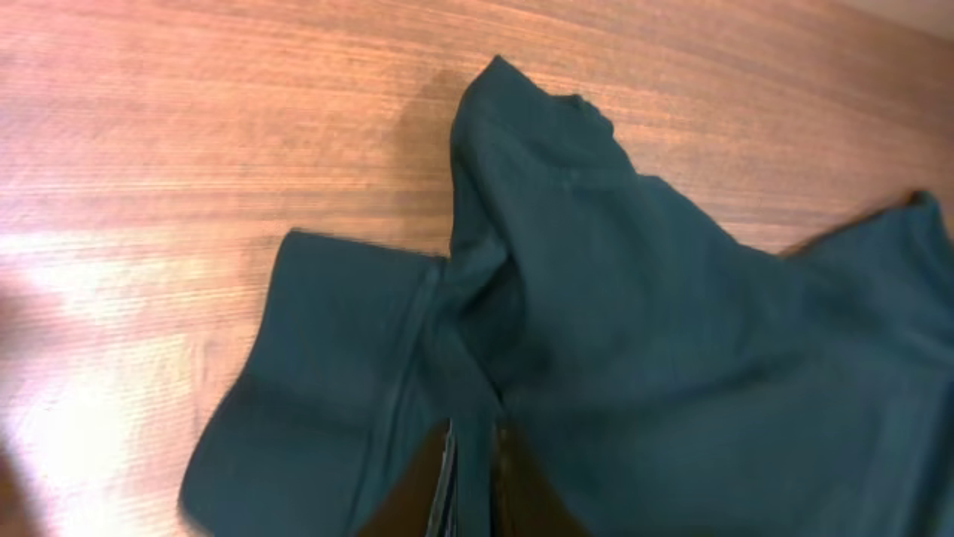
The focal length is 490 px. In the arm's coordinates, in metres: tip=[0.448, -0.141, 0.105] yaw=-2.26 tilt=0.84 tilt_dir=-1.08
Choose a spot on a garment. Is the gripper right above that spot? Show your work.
Garment: pixel (713, 375)
Where the gripper would land: (364, 428)
Gap right in the image ≈ 0.205 m
Gap up in the image ≈ 0.030 m
Image right, in the arm's axes = (cos(yaw), sin(yaw)) = (cos(-2.26), sin(-2.26)) = (-0.636, -0.772)
Image up, in the arm's axes = (-sin(yaw), cos(yaw)) = (0.772, -0.636)
Move = gap right × image right + gap up × image up = 0.205 × (-0.636, -0.772) + 0.030 × (0.772, -0.636) = (-0.107, -0.177) m
Goal = tip + move = (0.448, -0.141) + (-0.107, -0.177) = (0.341, -0.318) m
Distance to move = √((-0.107)² + (-0.177)²) = 0.207 m
Lined up (within 0.02 m)? 0.207 ≥ 0.02, so no
